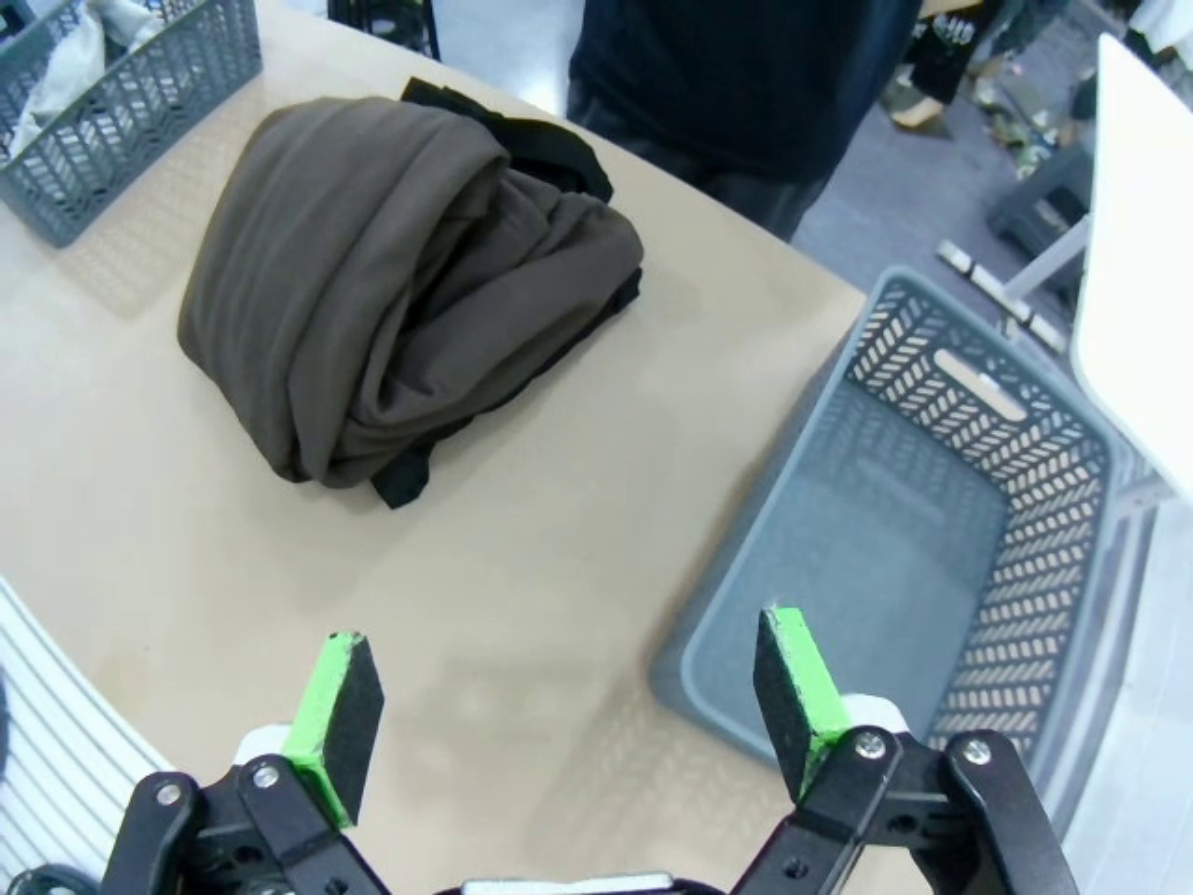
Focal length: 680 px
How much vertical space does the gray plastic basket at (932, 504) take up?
about 128 mm
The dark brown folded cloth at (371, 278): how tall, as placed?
about 184 mm
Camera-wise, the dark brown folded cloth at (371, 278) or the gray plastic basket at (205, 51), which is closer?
the dark brown folded cloth
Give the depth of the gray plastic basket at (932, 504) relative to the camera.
about 481 mm
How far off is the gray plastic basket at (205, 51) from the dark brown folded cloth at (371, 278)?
about 403 mm
